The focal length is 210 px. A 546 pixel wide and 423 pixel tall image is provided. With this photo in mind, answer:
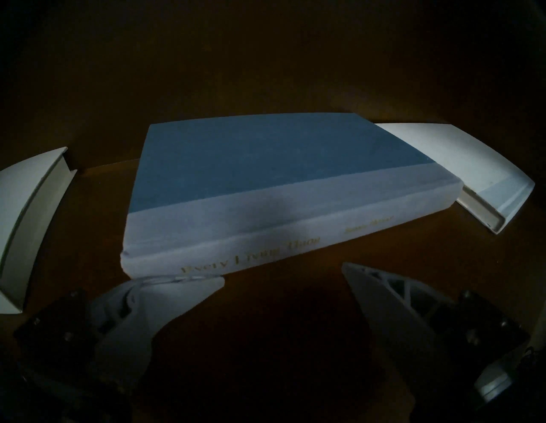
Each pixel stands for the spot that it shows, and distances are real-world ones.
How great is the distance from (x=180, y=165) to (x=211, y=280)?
7.9 cm

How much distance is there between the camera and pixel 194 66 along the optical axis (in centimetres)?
16.8

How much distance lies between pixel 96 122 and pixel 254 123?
15.0 cm

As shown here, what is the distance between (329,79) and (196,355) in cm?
26.9

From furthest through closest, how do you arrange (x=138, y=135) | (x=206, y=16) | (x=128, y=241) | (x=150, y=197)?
(x=138, y=135) > (x=206, y=16) > (x=150, y=197) > (x=128, y=241)

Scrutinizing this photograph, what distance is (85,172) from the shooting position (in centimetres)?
18.0

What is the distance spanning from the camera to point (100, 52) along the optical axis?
0.128 meters

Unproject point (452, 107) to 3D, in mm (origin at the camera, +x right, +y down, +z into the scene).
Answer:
(327, -193, 312)

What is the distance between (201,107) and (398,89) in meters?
0.259

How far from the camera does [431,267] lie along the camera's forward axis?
0.123 metres

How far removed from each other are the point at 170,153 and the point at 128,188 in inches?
2.22

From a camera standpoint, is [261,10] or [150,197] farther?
[261,10]

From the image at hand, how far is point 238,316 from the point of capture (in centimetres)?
9.7

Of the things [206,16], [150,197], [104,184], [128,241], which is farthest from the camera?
[104,184]

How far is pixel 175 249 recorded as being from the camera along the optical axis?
3.40 inches

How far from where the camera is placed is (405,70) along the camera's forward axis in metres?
0.238

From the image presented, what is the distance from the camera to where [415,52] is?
22.3cm

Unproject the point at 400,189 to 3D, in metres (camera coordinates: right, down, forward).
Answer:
(0.086, -0.015, 0.133)

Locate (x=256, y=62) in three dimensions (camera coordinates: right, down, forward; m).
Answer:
(-0.015, -0.143, 0.184)

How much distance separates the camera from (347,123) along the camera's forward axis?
0.216 metres

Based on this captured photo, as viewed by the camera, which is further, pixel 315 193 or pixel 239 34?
pixel 239 34

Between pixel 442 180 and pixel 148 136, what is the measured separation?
0.800 ft
